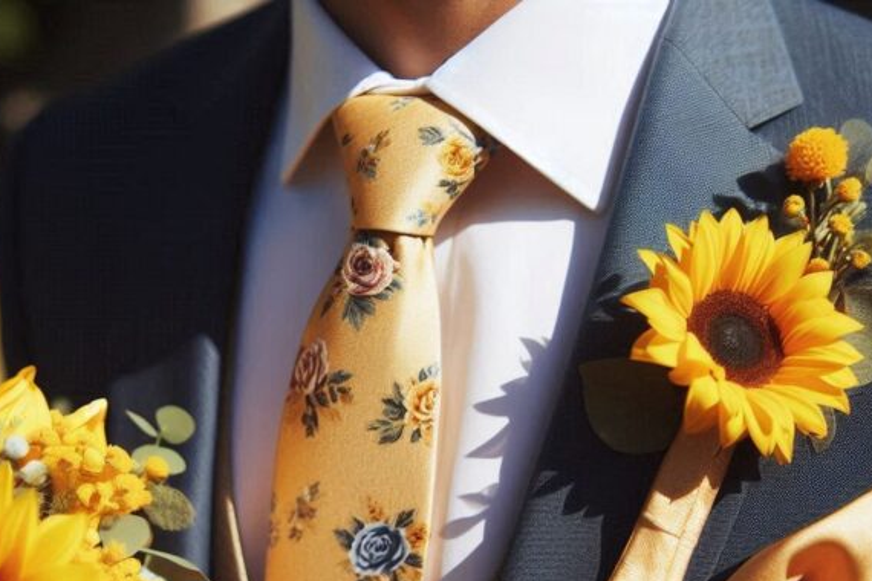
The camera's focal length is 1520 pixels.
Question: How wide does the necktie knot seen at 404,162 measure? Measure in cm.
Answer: approx. 5.7 centimeters

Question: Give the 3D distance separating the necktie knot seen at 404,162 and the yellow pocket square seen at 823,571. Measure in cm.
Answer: approx. 23.6 centimeters

